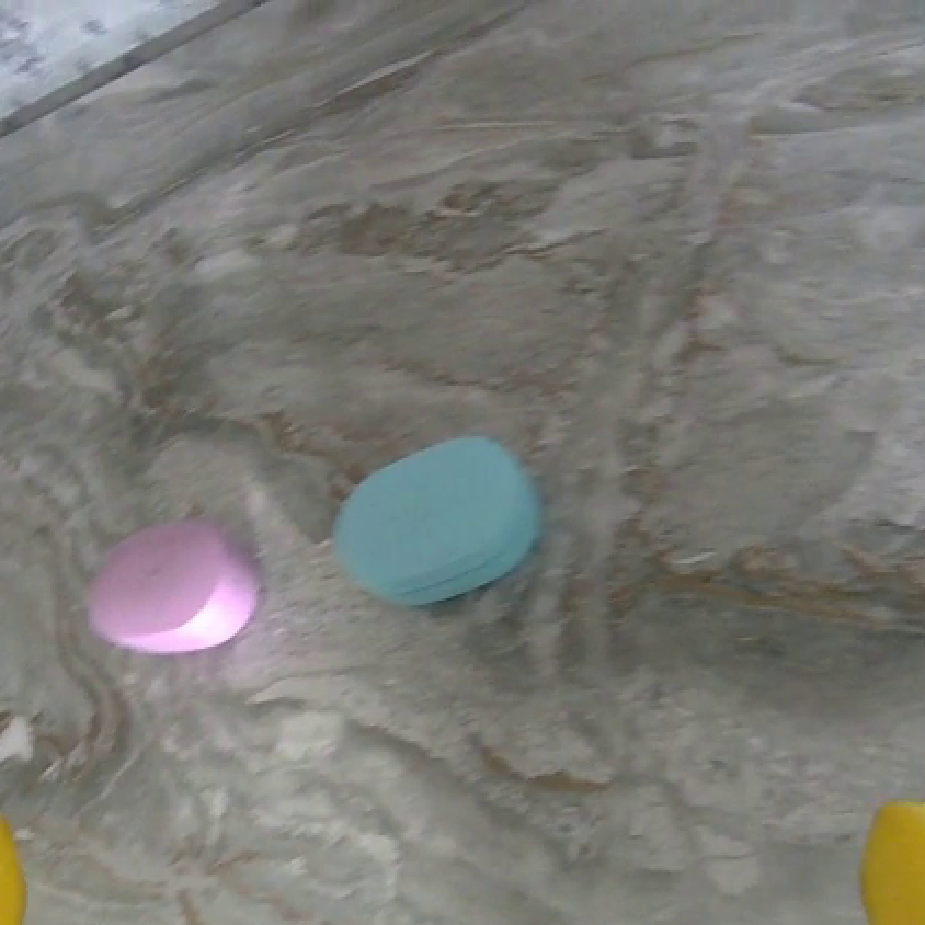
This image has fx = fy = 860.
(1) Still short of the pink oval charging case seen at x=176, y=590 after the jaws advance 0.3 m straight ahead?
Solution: No
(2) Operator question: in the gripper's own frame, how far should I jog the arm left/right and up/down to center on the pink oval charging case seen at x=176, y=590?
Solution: Left by 84 mm, down by 64 mm
